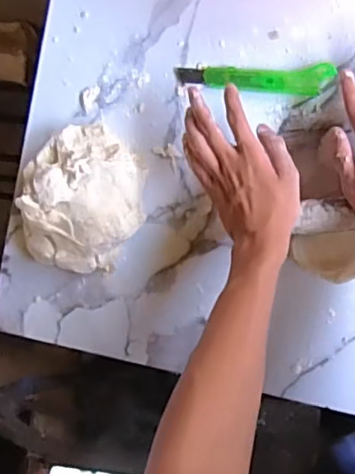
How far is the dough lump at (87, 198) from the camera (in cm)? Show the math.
Opposite edges: (83, 124), (83, 274)
Physical size across the line of sight ≈ 16.4 cm
Size in the image = 274 - 124 = 150 px
Focal length ≈ 560 px
Distance from the camera = focal length * physical size / size in the image = 560 * 16.4 / 150 = 61.2 cm
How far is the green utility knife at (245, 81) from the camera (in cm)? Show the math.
Opposite edges: (178, 81), (337, 75)
Physical size across the line of sight ≈ 17.4 cm
Size in the image = sqrt((337 - 178)^2 + (81 - 75)^2) = 159 px
Distance from the camera = focal length * physical size / size in the image = 560 * 17.4 / 159 = 61.3 cm
